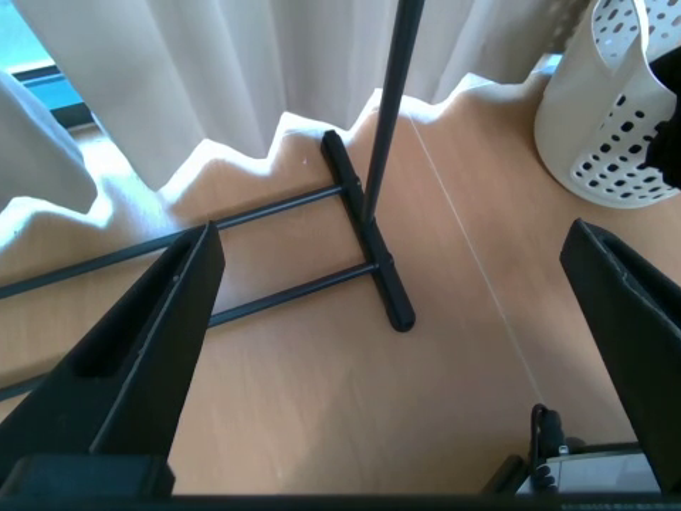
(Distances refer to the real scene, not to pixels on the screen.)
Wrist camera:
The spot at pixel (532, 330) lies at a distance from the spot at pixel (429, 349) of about 0.191 m.
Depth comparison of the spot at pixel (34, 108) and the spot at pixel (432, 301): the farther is the spot at pixel (432, 301).
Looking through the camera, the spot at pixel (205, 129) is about 0.830 m away.
